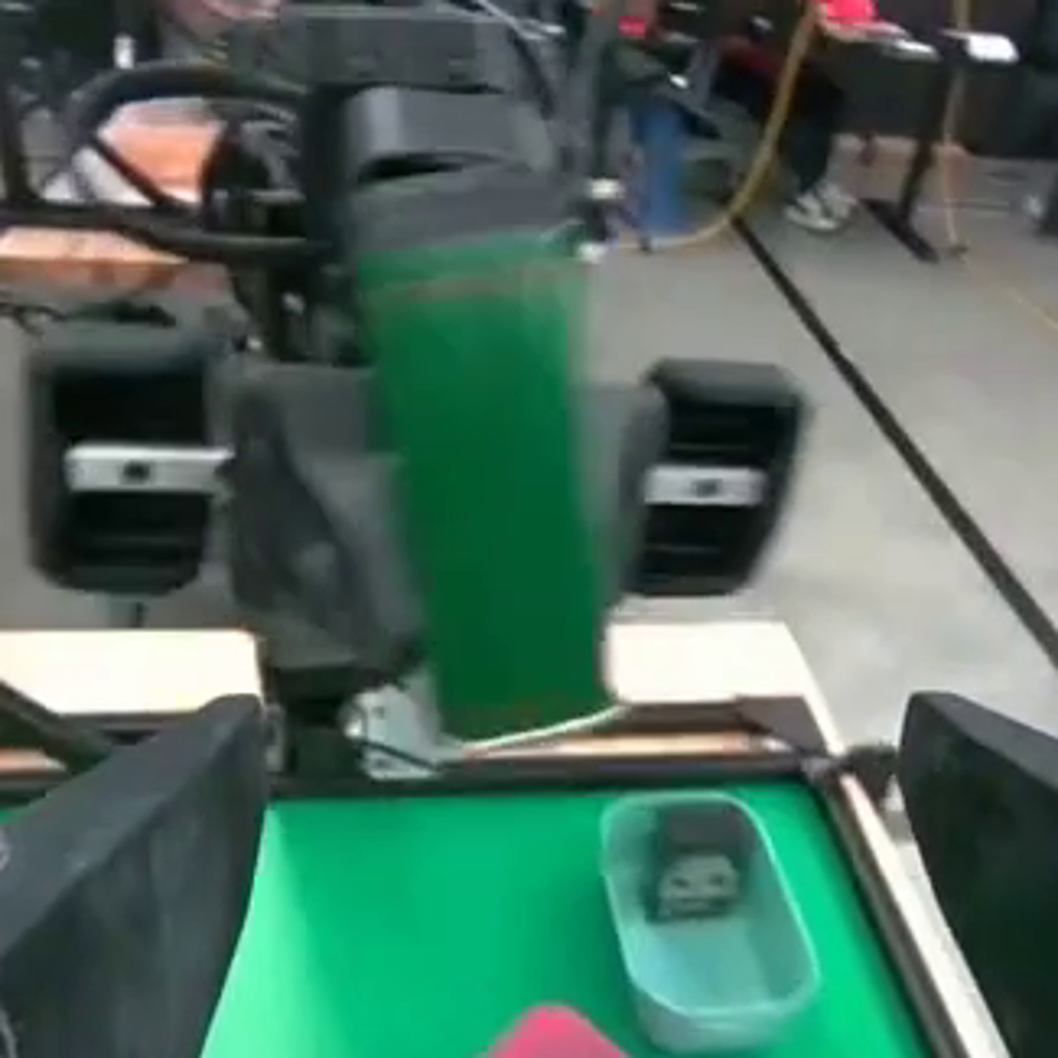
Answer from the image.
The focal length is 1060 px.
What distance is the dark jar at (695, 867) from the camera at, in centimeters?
66.1 cm.
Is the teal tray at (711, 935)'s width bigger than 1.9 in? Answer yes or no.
Yes.
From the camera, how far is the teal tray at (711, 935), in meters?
0.682 m.
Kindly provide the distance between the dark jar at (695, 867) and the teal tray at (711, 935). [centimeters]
5.6 cm.
